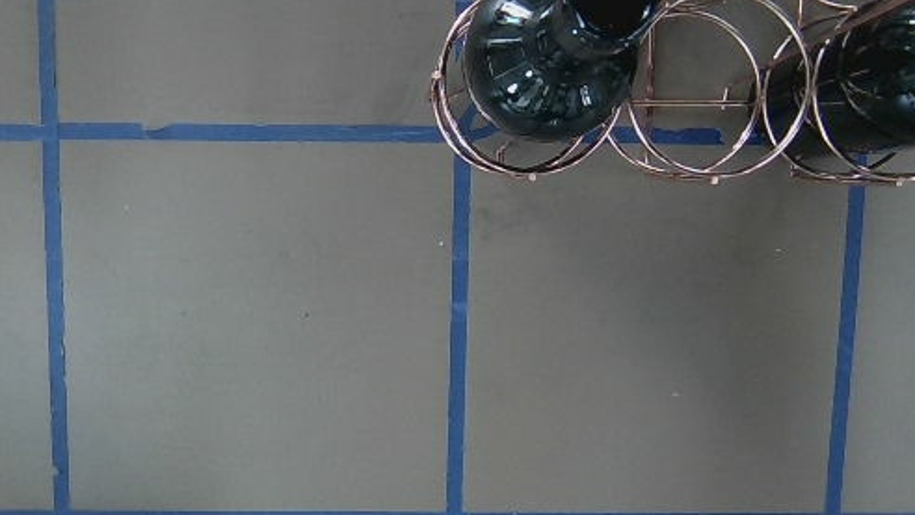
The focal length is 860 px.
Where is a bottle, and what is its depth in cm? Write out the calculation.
Position in the image: (523, 86)
Endpoints: (473, 17), (635, 65)
Apparent span = √((635 - 473)² + (65 - 17)²) = 169 px
Real span ≈ 6.8 cm
Depth = focal length × real span / apparent span = 860 × 6.8 / 169 = 34.6 cm
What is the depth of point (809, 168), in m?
0.474
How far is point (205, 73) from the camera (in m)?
0.505
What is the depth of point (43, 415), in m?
0.530
